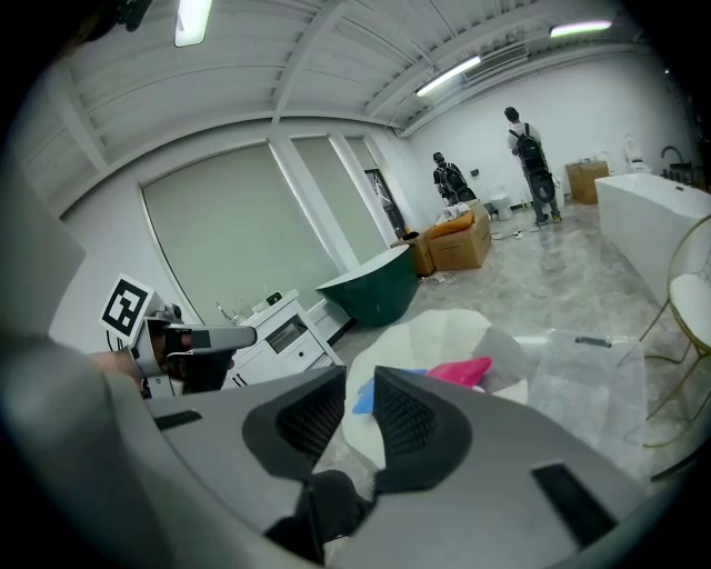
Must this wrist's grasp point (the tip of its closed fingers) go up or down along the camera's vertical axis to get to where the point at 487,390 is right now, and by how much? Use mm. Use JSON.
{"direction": "down", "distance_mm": 358}

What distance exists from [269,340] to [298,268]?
3.080ft

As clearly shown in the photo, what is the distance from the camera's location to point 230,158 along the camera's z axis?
4.476 feet

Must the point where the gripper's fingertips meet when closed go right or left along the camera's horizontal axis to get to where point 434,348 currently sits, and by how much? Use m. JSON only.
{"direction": "right", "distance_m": 0.420}

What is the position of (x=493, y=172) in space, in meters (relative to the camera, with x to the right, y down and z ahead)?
(2.768, -2.313, 2.516)

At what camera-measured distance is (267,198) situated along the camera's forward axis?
5.375ft

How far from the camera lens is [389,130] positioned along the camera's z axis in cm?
289.5

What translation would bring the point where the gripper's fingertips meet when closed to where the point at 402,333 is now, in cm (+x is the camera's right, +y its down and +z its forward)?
(28.1, 25.4, 91.0)

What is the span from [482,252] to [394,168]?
2275mm

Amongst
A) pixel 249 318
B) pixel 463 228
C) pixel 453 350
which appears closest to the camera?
pixel 453 350

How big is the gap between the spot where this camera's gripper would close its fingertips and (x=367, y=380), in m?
0.895

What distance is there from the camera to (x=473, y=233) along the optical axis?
1576 mm

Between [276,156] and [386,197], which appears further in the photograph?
[386,197]

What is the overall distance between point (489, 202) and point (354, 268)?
130.99 inches

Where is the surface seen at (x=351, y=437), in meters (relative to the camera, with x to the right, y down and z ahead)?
(-0.034, 0.686, 0.605)

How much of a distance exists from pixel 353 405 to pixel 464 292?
53.26 inches

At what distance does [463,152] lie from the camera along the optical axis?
105.30 inches

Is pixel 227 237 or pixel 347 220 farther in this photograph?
pixel 347 220

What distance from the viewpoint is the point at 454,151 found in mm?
2779

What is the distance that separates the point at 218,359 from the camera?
0.512ft

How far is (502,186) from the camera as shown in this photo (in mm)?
2440

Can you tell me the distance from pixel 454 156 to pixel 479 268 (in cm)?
298.0

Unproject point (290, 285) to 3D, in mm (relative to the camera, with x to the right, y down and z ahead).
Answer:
(-747, -1, 1755)

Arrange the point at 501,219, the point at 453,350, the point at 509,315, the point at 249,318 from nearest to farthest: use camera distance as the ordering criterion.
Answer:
the point at 453,350 → the point at 509,315 → the point at 249,318 → the point at 501,219

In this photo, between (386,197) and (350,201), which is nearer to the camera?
(350,201)

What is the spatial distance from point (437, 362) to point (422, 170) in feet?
14.035

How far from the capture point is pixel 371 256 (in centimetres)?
242.9
